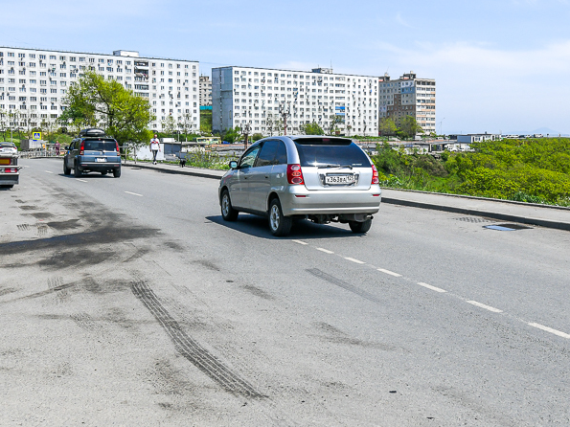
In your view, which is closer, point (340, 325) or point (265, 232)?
point (340, 325)

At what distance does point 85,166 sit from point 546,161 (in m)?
23.4

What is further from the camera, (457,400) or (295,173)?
(295,173)

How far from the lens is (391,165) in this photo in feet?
140

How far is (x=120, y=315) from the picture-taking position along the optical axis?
732 cm

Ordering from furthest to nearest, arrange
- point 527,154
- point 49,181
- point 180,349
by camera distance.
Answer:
1. point 527,154
2. point 49,181
3. point 180,349

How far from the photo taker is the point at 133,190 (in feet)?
83.5

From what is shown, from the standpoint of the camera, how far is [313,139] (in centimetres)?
1300

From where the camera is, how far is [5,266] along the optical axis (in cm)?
1040

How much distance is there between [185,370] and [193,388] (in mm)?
403

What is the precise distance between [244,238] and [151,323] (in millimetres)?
5895

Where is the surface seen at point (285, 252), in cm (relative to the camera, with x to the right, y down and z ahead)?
(2, 59, 1125)

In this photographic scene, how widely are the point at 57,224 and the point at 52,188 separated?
39.5 feet

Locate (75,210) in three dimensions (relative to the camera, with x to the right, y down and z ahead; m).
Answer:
(-5.07, -0.10, 18.41)

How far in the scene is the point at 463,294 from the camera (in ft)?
25.9

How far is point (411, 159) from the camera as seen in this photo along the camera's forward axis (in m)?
46.6

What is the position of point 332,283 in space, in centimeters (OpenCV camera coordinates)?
(59, 84, 867)

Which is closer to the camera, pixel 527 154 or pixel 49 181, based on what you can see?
pixel 49 181

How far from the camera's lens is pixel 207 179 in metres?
32.5

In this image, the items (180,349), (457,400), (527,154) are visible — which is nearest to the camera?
(457,400)

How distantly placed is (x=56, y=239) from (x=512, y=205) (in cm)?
1019

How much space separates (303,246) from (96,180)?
21.9m

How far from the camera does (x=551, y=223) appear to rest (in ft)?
44.8
